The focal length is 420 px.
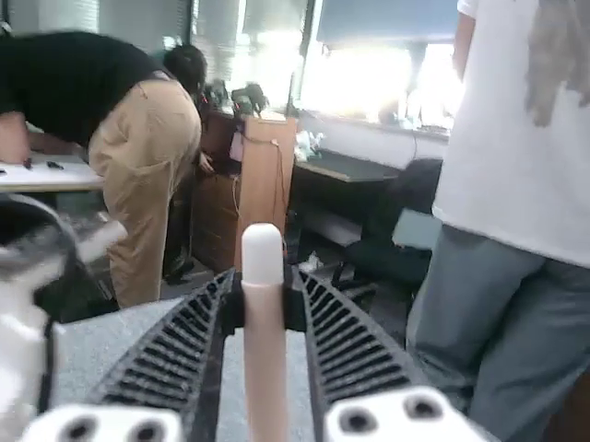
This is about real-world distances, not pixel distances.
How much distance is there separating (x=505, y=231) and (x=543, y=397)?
0.336 metres

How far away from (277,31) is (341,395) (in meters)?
2.534

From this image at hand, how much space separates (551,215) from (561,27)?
0.887 ft

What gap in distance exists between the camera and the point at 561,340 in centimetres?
71.8

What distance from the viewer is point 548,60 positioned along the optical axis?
0.594 metres

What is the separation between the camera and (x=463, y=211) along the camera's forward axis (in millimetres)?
723

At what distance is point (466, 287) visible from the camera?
0.746 meters

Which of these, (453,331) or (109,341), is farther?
(453,331)

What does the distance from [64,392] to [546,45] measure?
76.7cm

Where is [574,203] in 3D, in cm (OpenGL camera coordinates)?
(42.2, 1.7, -62.1)

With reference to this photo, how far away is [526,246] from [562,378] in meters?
0.277

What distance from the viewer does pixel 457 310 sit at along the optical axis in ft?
2.528

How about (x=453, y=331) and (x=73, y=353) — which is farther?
(x=453, y=331)

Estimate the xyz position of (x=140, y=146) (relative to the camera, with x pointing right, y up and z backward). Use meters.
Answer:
(-0.357, 0.165, -1.007)

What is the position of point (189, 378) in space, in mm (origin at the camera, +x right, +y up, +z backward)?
(-20, -33, -86)

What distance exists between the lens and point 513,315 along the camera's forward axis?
0.762 metres

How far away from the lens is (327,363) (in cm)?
9.1

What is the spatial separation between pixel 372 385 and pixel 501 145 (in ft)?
2.199

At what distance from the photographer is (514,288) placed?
724mm

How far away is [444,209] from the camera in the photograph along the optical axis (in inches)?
29.63
